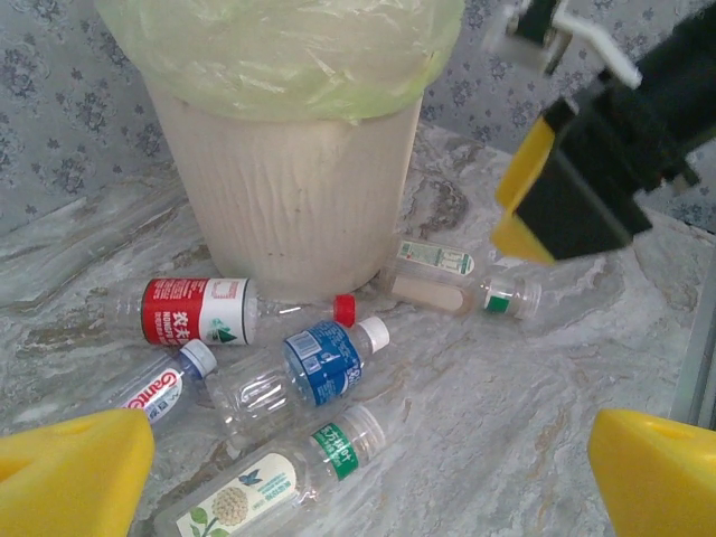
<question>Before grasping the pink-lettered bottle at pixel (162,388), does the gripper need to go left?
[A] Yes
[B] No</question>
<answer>A</answer>
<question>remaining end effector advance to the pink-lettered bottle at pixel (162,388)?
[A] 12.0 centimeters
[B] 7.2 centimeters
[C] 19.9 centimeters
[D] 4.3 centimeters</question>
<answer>C</answer>
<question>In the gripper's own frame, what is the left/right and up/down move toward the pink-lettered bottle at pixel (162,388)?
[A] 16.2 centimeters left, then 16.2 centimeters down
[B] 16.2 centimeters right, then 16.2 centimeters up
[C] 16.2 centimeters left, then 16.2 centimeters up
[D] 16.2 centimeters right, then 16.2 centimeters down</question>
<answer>A</answer>
